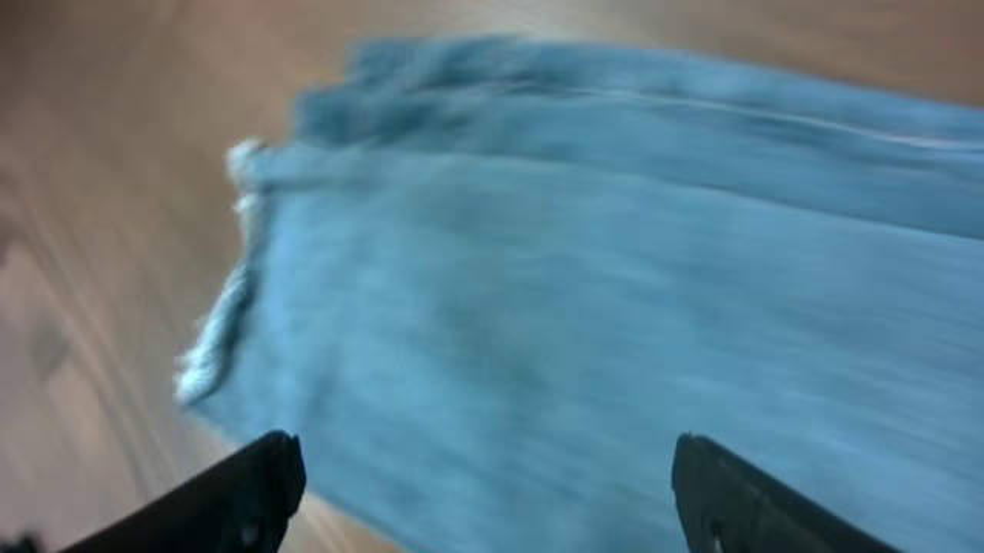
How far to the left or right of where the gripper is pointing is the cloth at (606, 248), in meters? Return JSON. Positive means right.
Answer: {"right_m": 0.049}
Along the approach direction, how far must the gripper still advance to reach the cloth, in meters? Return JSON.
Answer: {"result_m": 0.124}
